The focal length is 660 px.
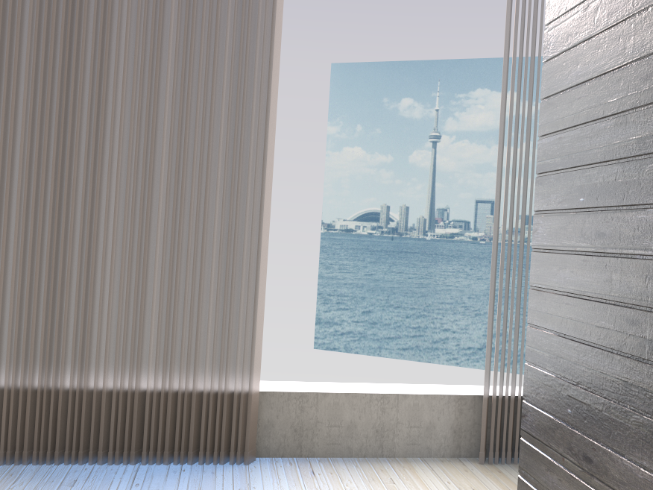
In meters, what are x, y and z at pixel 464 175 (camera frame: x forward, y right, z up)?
(31.30, 6.57, 3.31)

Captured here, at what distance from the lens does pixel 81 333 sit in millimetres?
2446

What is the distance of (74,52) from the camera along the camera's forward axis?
7.94ft

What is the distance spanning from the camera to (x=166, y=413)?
2.52 meters

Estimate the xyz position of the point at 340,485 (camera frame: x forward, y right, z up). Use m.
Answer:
(2.38, 0.05, -0.86)

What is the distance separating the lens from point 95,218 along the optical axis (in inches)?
96.3

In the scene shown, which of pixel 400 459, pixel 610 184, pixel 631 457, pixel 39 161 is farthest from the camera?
pixel 400 459

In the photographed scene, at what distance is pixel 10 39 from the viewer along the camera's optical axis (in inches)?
94.0

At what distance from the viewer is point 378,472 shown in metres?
2.54

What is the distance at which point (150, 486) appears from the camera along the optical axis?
2.29 metres

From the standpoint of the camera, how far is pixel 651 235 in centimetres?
158

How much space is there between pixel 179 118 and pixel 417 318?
1192 inches

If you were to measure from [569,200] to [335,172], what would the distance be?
105 ft

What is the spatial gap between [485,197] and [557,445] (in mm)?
29881

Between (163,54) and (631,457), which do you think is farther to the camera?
(163,54)

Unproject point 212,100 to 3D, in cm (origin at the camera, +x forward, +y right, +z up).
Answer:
(250, -43, 55)

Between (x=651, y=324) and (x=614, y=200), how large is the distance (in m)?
0.36

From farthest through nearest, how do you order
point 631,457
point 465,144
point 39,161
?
point 465,144 > point 39,161 > point 631,457

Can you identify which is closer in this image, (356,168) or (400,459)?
(400,459)

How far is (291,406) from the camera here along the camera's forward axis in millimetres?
2649

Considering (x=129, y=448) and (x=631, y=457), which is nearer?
(x=631, y=457)

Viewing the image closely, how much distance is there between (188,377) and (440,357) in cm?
3014

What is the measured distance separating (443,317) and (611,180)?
3044 cm
